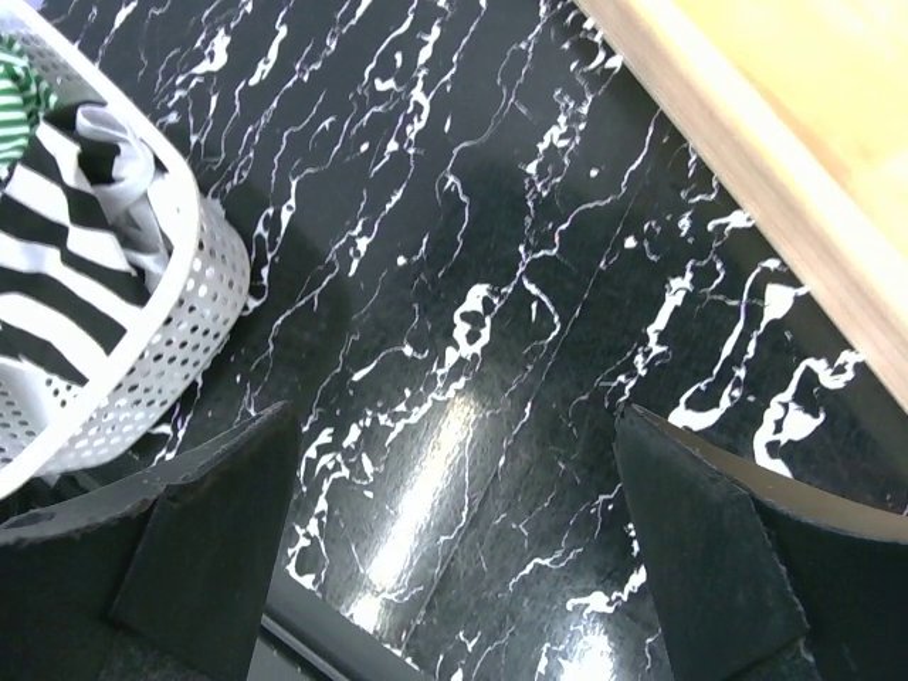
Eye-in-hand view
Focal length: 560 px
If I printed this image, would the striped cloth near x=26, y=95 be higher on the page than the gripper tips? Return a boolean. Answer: true
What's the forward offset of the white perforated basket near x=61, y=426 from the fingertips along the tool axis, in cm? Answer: 7.2cm
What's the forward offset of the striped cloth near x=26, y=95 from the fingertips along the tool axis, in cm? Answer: 30.0cm
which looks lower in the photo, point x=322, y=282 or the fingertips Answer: the fingertips
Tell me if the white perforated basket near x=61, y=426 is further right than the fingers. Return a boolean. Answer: false
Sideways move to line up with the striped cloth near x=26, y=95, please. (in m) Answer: 0.299m to the left
